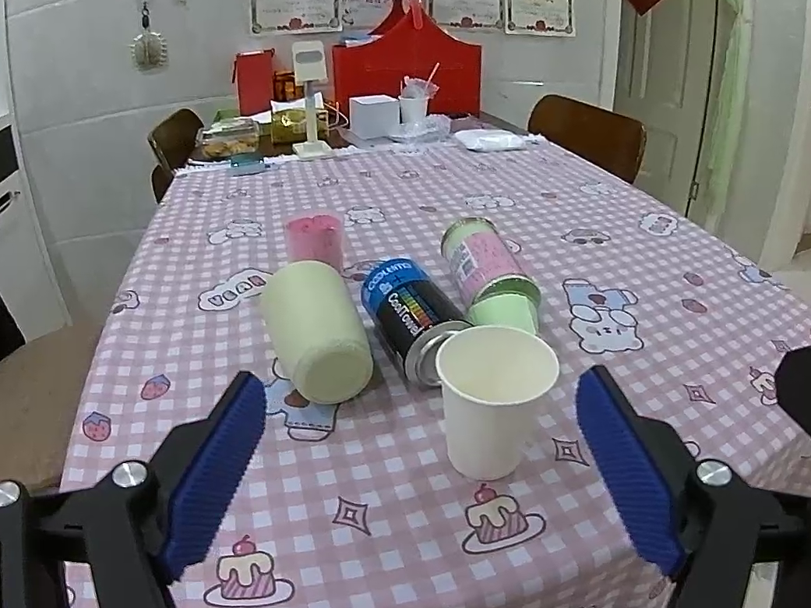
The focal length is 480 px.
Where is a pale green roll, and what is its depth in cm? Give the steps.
Position in the image: (308, 309)
Opposite edges: (273, 347), (360, 317)
Apparent size = √((360 − 273)² + (347 − 317)²) = 92 px
True size ≈ 7.1 cm
Depth = focal length × true size / apparent size = 480 × 7.1 / 92 = 37.0 cm
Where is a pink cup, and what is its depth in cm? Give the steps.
Position in the image: (317, 235)
Opposite edges: (287, 243), (343, 242)
Apparent size = √((343 − 287)² + (243 − 242)²) = 56 px
True size ≈ 5.9 cm
Depth = focal length × true size / apparent size = 480 × 5.9 / 56 = 50.6 cm
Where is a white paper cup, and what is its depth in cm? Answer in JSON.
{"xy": [498, 372], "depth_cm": 30.6}
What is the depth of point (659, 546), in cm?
6.4
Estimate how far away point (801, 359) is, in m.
0.088
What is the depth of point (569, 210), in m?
0.716
